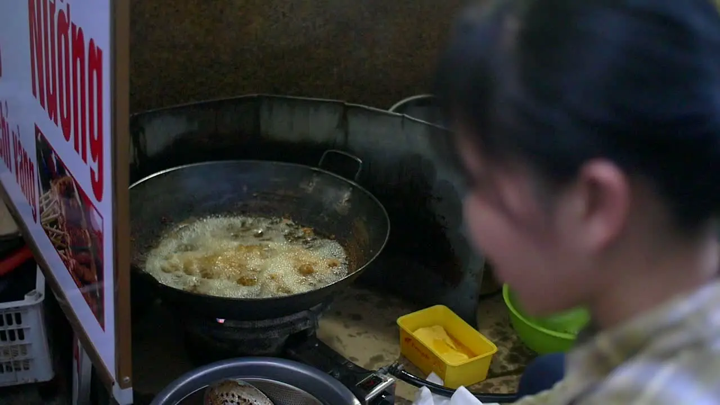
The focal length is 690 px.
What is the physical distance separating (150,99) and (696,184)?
135 centimetres

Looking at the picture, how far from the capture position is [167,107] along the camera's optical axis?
1.54 metres

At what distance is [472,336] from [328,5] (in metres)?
0.86

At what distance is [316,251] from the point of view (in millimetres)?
1453

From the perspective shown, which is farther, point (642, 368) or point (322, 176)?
point (322, 176)

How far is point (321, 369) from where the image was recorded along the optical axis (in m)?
1.23

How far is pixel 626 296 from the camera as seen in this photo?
0.61 metres

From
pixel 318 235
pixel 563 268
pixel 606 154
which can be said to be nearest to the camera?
pixel 606 154

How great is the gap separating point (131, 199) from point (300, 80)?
56 cm

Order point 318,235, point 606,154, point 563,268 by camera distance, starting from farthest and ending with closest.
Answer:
point 318,235 → point 563,268 → point 606,154

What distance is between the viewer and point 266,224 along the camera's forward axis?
5.05ft

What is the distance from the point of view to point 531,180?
1.85 feet

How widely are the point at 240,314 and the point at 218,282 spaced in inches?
7.3

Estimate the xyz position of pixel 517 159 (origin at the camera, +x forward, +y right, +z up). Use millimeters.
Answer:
(561, 127, 35)

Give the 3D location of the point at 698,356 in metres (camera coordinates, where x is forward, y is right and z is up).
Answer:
(0.52, 0.25, -0.11)

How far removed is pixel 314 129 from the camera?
1.62m

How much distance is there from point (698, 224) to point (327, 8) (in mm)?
1291

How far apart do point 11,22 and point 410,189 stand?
0.85m

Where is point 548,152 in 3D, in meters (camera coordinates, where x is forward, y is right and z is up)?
(0.54, 0.15, 0.04)

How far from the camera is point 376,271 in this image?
1.73 metres

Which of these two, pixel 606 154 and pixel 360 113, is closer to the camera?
pixel 606 154

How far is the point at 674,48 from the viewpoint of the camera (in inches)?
19.8

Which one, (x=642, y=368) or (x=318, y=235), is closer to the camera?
(x=642, y=368)
